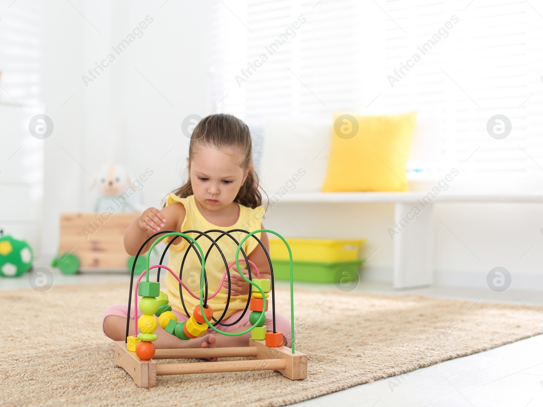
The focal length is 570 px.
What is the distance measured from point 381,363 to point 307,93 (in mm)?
2061

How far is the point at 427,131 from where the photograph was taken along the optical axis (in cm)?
251

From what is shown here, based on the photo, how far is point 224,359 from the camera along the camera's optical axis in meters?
1.05

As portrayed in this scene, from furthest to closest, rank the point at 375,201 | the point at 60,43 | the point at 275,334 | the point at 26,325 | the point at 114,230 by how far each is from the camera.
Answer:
the point at 60,43
the point at 114,230
the point at 375,201
the point at 26,325
the point at 275,334

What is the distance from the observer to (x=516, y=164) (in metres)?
2.32

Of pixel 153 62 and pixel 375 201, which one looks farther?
pixel 153 62

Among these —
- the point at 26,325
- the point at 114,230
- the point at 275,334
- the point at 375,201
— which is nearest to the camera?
the point at 275,334

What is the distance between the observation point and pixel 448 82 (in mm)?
2486

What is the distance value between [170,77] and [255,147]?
80 cm

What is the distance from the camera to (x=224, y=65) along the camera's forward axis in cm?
314

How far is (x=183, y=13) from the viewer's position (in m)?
3.22

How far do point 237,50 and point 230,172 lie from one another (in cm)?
221

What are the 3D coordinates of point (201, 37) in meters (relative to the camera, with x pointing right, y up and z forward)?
(-0.39, 0.92, 3.17)

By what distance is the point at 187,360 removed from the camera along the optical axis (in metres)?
1.04

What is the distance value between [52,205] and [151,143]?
672 mm

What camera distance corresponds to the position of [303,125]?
8.98 feet

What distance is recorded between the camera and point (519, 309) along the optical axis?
5.53 feet

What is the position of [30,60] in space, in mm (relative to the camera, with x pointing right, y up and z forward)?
(-1340, 797, 3164)

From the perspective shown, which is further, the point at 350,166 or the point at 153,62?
the point at 153,62

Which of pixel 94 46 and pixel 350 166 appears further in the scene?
pixel 94 46

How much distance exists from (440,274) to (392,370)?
1.60m

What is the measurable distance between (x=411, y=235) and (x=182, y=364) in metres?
1.57

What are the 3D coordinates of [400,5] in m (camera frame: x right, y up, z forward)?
(0.59, 0.91, 2.60)
